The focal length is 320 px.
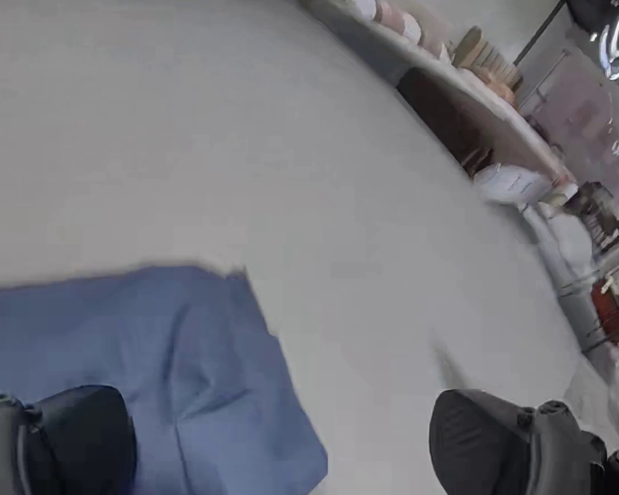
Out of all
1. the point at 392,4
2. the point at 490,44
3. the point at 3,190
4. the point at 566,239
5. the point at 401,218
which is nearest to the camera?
the point at 3,190

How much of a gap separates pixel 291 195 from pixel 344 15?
8.114ft

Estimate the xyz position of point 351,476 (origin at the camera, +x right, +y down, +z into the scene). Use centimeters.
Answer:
(3.0, 15.0, 17.6)

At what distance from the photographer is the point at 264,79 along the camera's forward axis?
461 millimetres

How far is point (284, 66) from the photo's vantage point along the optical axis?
1.769 feet

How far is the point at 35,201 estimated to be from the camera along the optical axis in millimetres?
179

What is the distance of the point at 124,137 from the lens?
0.26m

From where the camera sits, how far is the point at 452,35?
3264 mm

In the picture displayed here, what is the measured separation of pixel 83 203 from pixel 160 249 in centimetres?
7.3

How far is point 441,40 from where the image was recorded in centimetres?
300.0

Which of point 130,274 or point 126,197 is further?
point 126,197

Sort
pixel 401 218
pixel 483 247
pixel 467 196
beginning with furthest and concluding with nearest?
pixel 467 196, pixel 483 247, pixel 401 218

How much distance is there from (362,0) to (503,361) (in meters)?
2.81

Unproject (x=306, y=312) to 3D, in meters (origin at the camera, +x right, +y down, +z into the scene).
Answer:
(-0.002, 0.049, 0.242)

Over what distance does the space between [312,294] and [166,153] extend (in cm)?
18.4

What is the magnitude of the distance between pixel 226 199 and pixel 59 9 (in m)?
0.54

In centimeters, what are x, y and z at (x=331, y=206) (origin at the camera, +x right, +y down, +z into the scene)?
(2.4, -4.3, 33.9)

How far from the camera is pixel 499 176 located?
1.64m

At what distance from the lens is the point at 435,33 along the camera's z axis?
2.86m

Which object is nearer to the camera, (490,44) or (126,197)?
(126,197)

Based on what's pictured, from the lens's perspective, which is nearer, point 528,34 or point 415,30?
point 415,30

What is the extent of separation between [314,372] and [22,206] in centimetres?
24.7

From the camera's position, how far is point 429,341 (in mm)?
292
